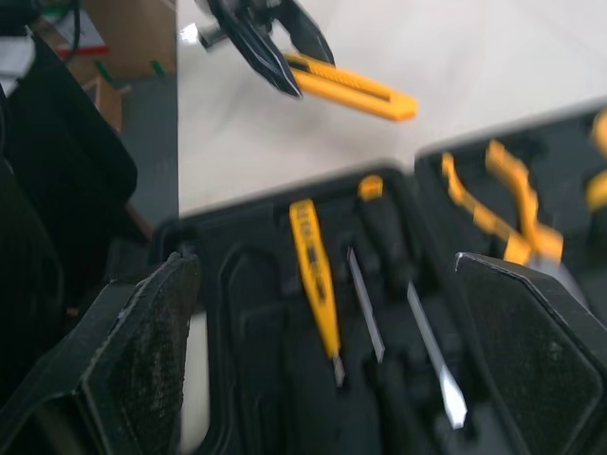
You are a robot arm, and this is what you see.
gripper aperture needed for the screwdriver at (315, 267)?

0.6 in

Which sits further from the lens, the screwdriver at (315, 267) or the yellow utility knife at (321, 80)?
(A) the screwdriver
(B) the yellow utility knife

B

